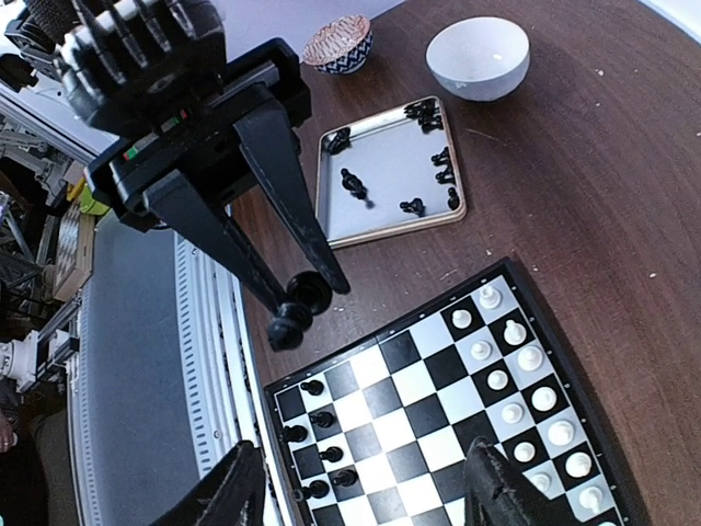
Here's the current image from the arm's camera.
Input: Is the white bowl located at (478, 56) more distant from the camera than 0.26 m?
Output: yes
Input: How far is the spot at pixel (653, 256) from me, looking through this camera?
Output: roughly 0.259 m
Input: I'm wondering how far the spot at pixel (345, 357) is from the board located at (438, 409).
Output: roughly 0.103 m
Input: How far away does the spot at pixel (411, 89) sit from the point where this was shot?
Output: roughly 0.458 m
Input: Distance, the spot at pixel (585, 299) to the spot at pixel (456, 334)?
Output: roughly 0.120 m
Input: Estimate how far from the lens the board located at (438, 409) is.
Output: roughly 0.291 m
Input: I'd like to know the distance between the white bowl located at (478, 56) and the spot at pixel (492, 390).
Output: roughly 0.380 m
